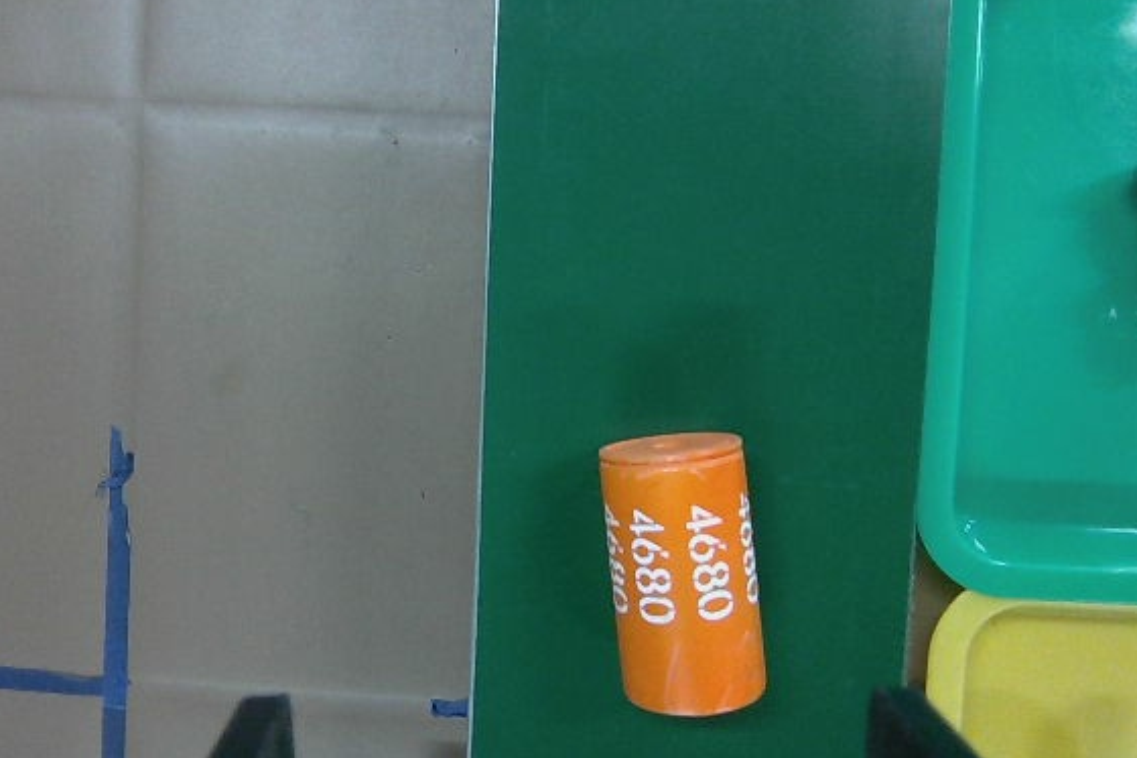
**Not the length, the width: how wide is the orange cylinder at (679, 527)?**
0.047 m

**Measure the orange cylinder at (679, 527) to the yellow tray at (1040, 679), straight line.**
0.210 m

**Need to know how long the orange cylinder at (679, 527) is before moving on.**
0.090 m

